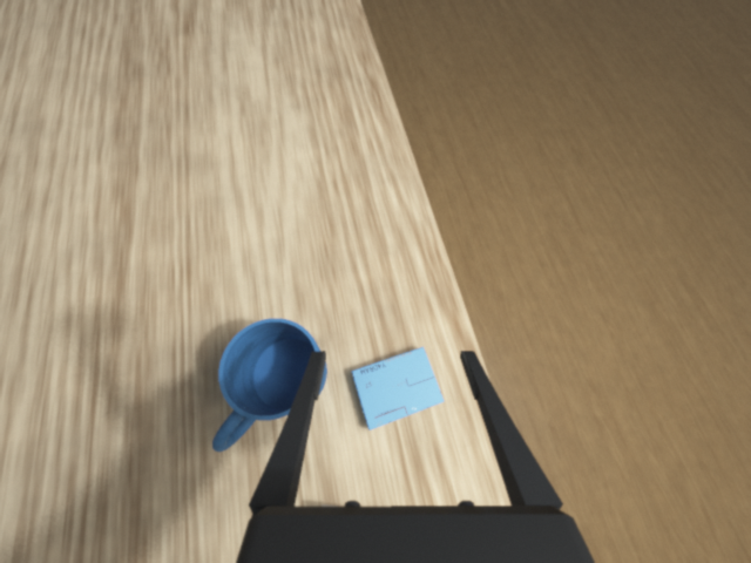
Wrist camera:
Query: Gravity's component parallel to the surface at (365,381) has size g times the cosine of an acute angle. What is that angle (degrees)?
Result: 90
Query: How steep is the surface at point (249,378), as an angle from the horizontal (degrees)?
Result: 88
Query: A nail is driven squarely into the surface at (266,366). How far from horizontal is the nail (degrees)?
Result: 90
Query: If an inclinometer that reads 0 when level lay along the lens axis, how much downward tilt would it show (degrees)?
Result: 69
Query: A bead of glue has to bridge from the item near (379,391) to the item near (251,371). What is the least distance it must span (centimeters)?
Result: 2.5
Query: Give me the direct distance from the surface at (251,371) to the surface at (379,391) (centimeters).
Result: 12.6
